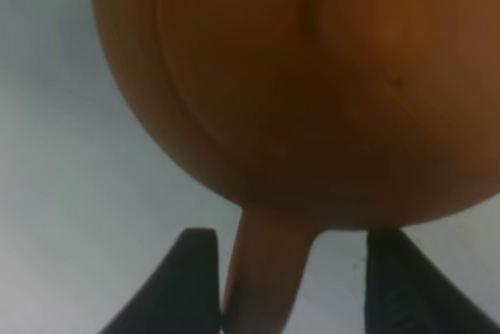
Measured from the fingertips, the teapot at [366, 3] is 5 centimeters away.
